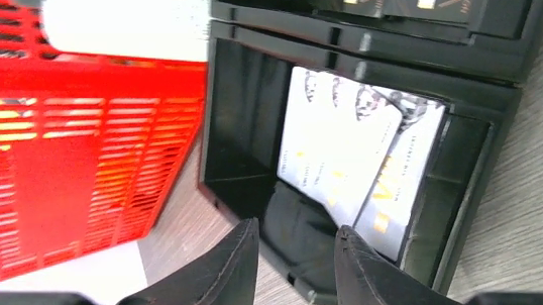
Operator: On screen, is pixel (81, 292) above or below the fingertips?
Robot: In the image, pixel (81, 292) is below the fingertips.
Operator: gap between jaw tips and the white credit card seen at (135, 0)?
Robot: That's about 176 mm.
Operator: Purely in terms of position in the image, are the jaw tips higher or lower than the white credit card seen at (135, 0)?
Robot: In the image, the jaw tips appear lower than the white credit card seen at (135, 0).
